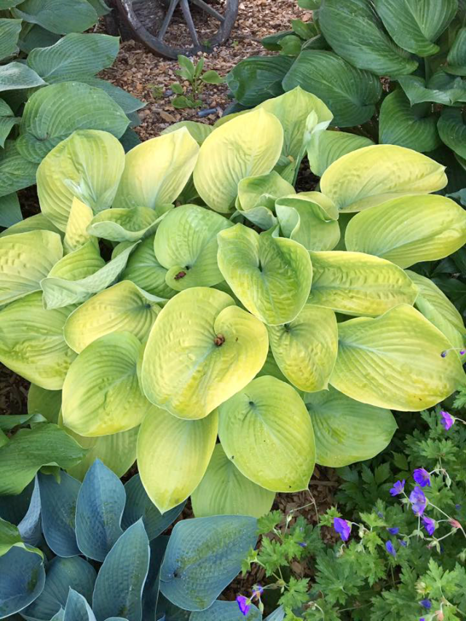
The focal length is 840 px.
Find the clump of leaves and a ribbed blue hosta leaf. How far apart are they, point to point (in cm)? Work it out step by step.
Clump of leaves: pixel (193, 82), depth ≈ 232.8 cm
Ribbed blue hosta leaf: pixel (99, 511), depth ≈ 139.4 cm
Difference across the image ≈ 97.1 cm
Depth difference = 232.8 − 139.4 = 93.4 cm
Total distance = √(difference across the image² + depth difference²) = √(97.1² + 93.4²) = 134.7 cm
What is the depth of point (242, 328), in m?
1.43
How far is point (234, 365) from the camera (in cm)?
138.0
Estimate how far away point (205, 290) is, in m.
1.45
